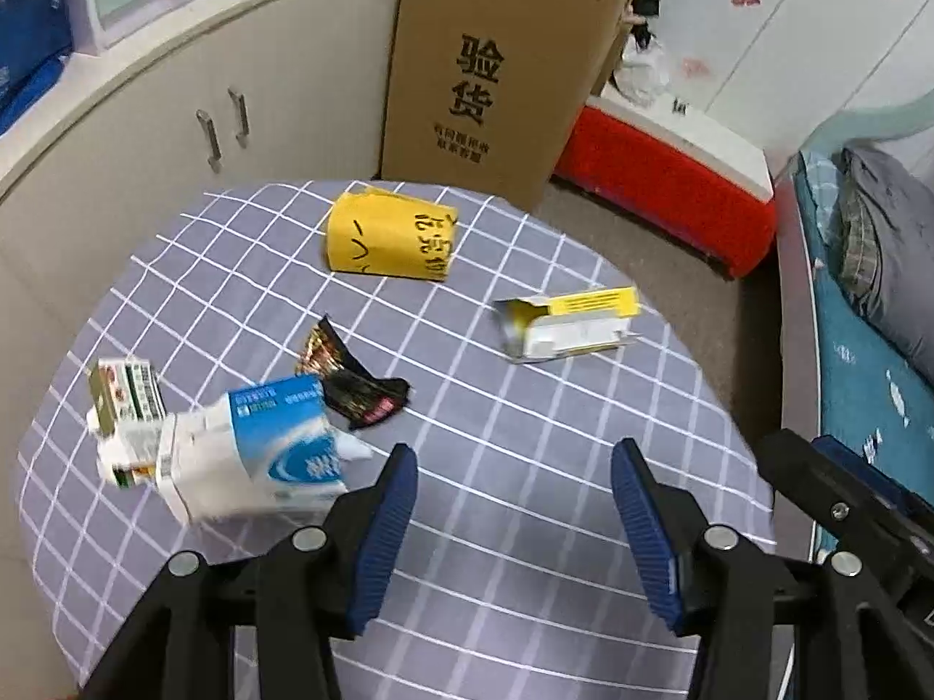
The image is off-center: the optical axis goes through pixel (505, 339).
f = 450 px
The camera defines the axes x right, y forward, z up. What's the position of the yellow packet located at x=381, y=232 relative to it in centimetres? (-8.9, 29.2, 7.3)
If the camera's axes are x right, y forward, z up, what are the coordinates of the red-sided platform relative to the camera, in centimetres? (33.6, 128.8, 54.6)
